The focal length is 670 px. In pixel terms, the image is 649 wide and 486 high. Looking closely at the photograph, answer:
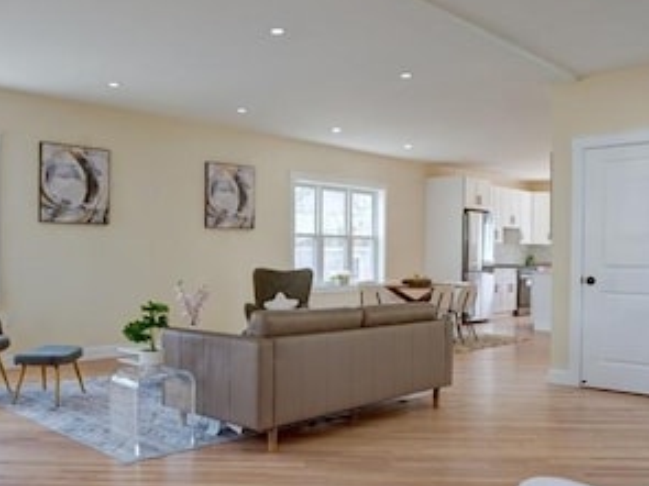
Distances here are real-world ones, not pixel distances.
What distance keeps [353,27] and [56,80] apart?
9.27 feet

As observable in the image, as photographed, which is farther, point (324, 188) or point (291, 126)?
point (324, 188)

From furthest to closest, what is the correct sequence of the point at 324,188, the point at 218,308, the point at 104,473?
1. the point at 324,188
2. the point at 218,308
3. the point at 104,473

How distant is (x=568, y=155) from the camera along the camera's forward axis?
6.28m

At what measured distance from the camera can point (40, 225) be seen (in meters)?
6.39

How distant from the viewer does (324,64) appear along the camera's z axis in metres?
5.64

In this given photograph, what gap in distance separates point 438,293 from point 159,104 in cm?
418

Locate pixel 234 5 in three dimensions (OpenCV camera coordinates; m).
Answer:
(-0.58, -1.47, 4.22)

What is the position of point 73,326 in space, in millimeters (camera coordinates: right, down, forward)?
(-2608, 865, 6647)

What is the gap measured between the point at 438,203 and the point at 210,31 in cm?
719

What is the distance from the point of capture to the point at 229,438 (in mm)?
4045

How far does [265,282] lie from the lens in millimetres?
7290

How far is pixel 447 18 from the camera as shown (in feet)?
14.9

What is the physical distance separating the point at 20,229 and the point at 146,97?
5.87 ft

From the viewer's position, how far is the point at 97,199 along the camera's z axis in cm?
684

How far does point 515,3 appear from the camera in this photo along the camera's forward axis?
4381mm

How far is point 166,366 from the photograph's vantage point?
4.19m

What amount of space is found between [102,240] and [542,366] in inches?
187

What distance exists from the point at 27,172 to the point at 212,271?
100 inches

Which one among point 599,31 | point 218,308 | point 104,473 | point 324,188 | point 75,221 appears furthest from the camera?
point 324,188

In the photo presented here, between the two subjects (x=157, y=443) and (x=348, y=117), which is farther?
(x=348, y=117)

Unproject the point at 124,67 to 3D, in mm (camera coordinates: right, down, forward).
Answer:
(-1677, -1451, 5484)

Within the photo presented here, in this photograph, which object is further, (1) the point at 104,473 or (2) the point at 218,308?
(2) the point at 218,308
